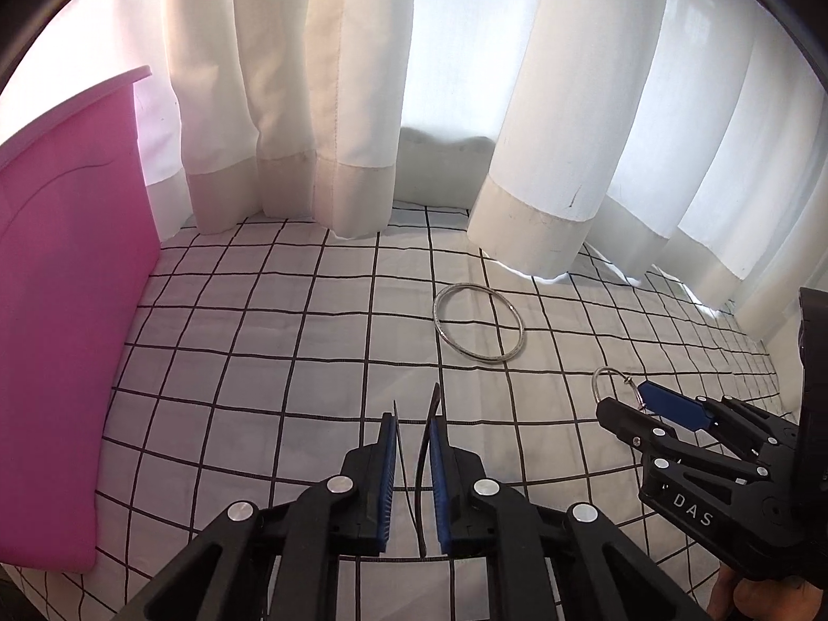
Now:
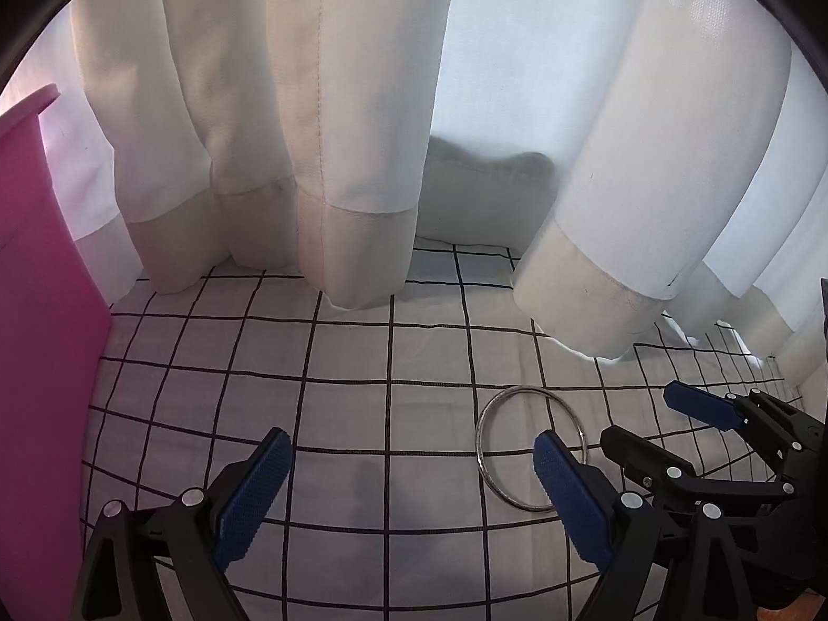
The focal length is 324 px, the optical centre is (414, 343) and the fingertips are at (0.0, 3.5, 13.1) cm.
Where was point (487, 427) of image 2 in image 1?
[442, 305]
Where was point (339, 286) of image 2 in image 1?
[342, 220]
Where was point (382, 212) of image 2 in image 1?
[372, 167]
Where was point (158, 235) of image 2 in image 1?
[214, 184]
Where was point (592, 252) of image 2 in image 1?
[510, 188]
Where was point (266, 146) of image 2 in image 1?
[299, 128]
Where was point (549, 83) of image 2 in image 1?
[485, 87]
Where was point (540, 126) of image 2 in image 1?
[481, 118]
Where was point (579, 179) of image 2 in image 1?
[498, 144]
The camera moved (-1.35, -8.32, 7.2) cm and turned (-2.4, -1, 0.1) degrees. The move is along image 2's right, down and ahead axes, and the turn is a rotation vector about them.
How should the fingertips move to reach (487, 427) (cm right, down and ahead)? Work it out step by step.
Match in image 1: (442, 305)
Lens distortion: small
With the camera's turn undone = (442, 305) rotated by (2.4, 1, -0.1) degrees = (448, 291)
Shift in y = 291 − 427 = -136 px
Pixels from centre = 291 − 343 = -52 px
Depth = (focal length × move down − pixels from centre × move ahead) ÷ shift = (324 × (-8.32) − (-52) × 7.2) ÷ (-136) = (-2695.68 − (-374.4)) ÷ (-136) = -2321.28 ÷ (-136) = 17.1 cm
Right of the camera ≈ 4.0 cm
Down from the camera ≈ 4.6 cm
From the fingertips = (right, down, depth) − fingertips = (4.0, 4.6, 17.1) − (0.0, 3.5, 13.1) = (4.0, 1.1, 4.0) cm
Between the fingers? no
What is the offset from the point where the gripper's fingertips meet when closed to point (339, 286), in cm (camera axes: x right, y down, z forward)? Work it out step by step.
Match in image 1: (342, 220)
Lens distortion: too large to triangulate
Estimated depth ≈ 18.6 cm
Right of the camera ≈ -4.4 cm
Down from the camera ≈ -3.4 cm
From the fingertips = (right, down, depth) − fingertips = (-4.4, -3.4, 18.6) − (0.0, 3.5, 13.1) = (-4.4, -6.9, 5.5) cm
Between the fingers? no
